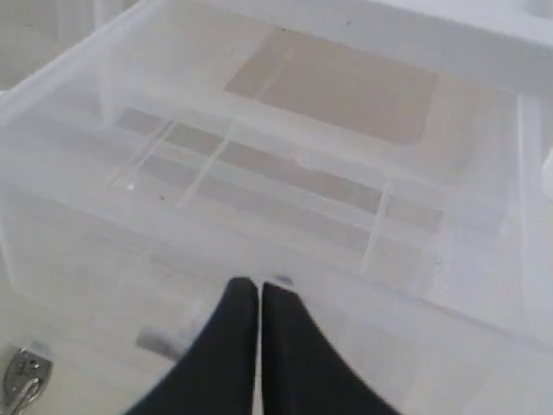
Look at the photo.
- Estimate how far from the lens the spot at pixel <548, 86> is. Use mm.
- about 185 millimeters
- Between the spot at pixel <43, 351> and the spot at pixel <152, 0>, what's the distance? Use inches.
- about 8.3 inches
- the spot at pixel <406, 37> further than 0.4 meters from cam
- no
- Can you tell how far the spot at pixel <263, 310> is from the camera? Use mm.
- about 102 millimeters
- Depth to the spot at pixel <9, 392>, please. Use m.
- about 0.310 meters
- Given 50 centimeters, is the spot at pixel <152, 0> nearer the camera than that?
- yes
